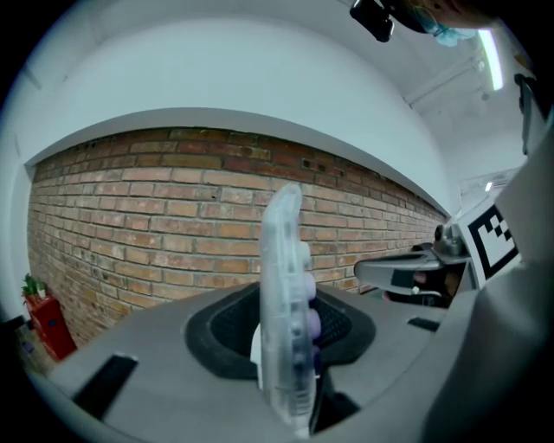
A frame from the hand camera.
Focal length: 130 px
Not the pixel distance, the real one: how far is point (235,180) from the calculator seen at (284,295) (cm)? -> 42 cm
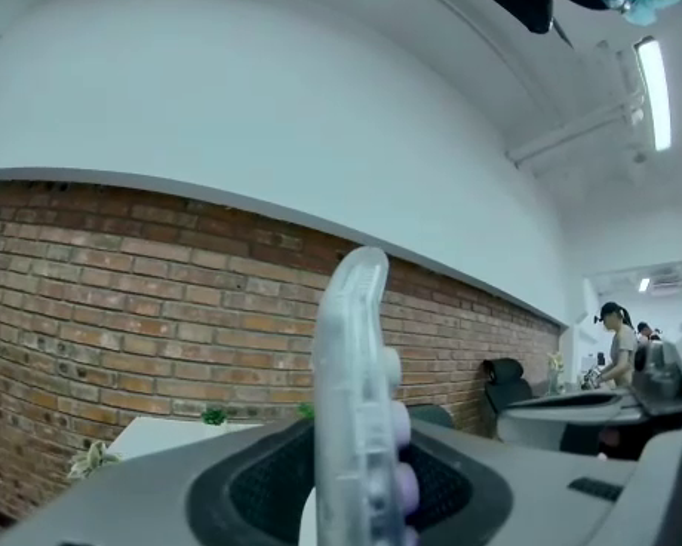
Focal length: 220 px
Not the pixel distance, the real one: how far is point (146,287) from point (344,226) (cm)? -> 64 cm
